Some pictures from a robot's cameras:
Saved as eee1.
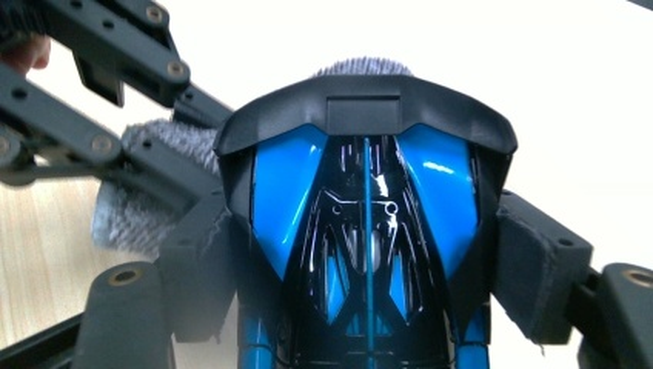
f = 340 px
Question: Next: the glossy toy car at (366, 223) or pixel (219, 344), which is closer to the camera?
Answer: the glossy toy car at (366, 223)

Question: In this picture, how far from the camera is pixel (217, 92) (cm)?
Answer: 27.3 centimetres

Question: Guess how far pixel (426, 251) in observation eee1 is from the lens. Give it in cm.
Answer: 7.2 centimetres

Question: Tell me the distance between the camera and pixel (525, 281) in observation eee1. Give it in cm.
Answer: 6.6 centimetres

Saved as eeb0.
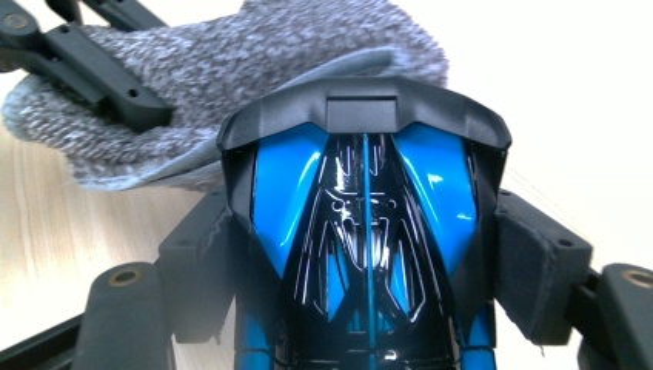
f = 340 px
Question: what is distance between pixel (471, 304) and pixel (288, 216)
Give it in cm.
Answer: 4.4 centimetres

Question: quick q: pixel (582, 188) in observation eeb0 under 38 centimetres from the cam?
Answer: yes

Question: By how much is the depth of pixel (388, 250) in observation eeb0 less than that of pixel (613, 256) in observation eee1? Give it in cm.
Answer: 10.5 centimetres

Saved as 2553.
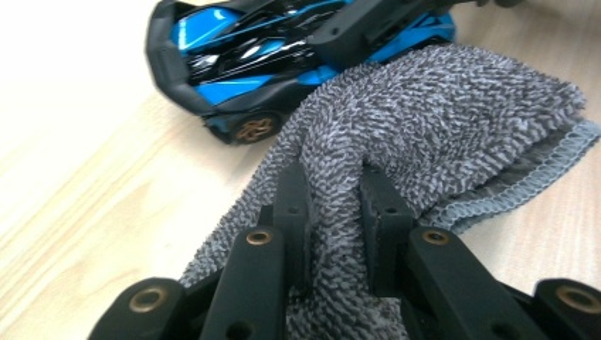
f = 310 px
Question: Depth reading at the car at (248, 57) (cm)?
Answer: 13.1 centimetres

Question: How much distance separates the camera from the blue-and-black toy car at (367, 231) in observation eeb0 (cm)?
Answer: 7.5 centimetres

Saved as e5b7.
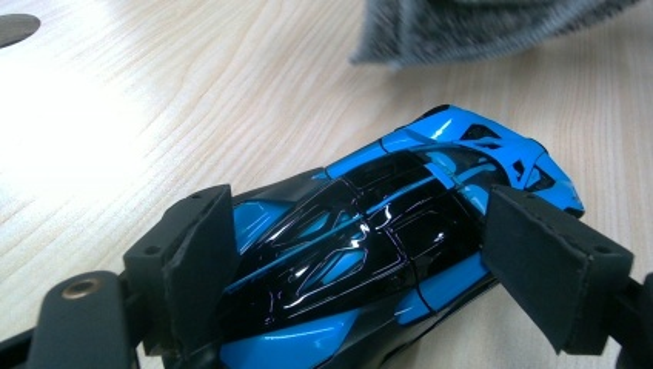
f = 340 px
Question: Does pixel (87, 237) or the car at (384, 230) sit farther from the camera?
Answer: pixel (87, 237)

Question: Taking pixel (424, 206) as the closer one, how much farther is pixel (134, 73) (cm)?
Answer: 9.2 centimetres

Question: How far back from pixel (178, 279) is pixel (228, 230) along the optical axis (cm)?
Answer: 2.2 centimetres

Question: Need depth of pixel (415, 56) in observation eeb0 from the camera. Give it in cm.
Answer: 11.5 centimetres

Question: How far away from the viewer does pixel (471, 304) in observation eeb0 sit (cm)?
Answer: 7.2 centimetres

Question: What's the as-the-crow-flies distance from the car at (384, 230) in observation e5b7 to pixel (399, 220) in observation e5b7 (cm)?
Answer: 0.6 centimetres

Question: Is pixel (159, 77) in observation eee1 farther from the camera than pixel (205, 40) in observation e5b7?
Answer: no

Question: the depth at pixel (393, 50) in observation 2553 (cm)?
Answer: 14.1 centimetres

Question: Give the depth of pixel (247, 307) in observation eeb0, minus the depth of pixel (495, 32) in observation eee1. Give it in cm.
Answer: -20.8 centimetres

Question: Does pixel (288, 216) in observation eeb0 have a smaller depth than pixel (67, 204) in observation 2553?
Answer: yes

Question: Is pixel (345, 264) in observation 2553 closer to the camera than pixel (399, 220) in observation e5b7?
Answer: yes

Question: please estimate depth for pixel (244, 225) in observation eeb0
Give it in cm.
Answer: 7.7 centimetres

